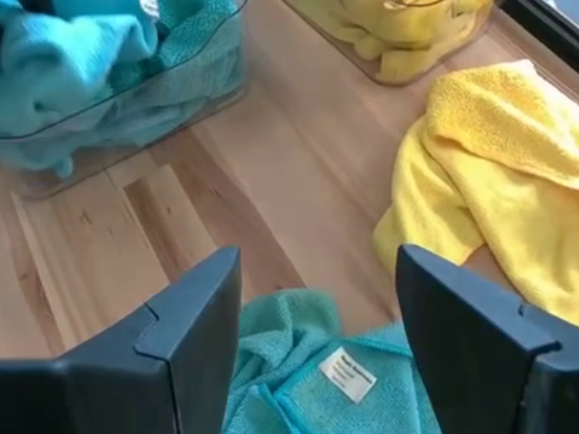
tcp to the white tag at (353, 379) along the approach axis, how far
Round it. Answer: 14 centimetres
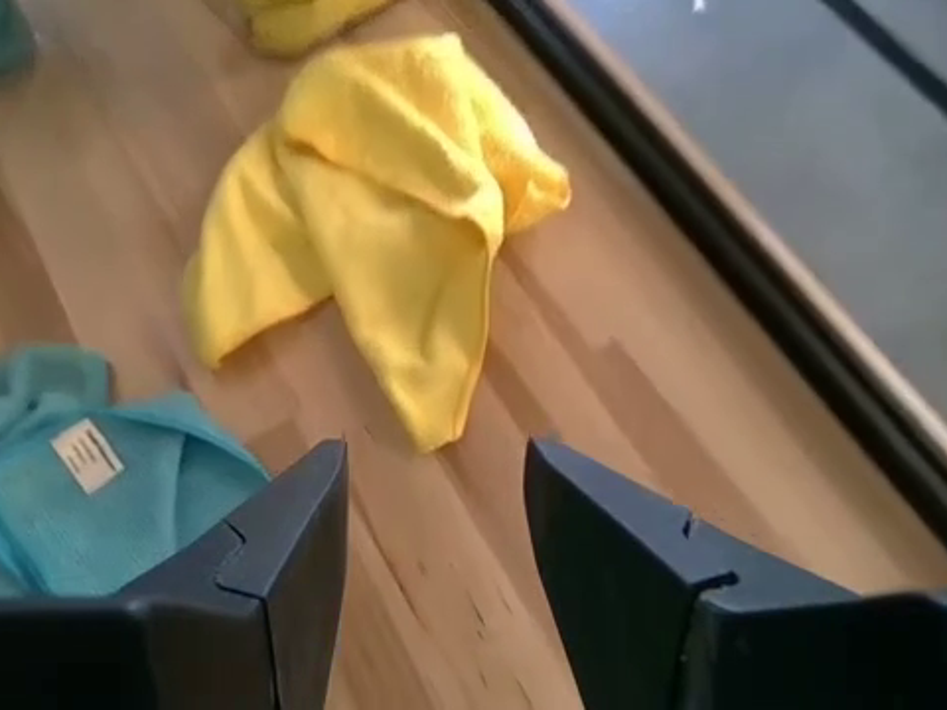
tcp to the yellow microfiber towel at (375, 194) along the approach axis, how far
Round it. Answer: 26 centimetres
